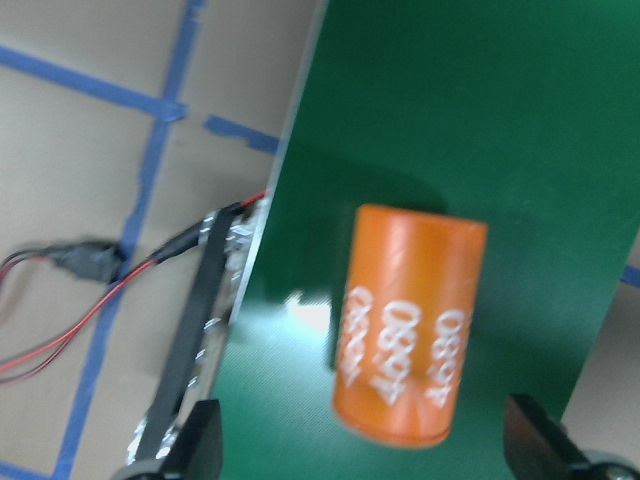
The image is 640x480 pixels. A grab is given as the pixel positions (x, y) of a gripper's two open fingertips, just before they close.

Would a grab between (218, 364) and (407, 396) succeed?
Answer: No

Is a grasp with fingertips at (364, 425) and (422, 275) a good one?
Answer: No

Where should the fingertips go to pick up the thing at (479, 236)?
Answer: [[316, 300], [484, 324]]

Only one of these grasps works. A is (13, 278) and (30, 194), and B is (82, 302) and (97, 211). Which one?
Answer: B

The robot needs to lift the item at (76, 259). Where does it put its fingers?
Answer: [[78, 291], [92, 220]]

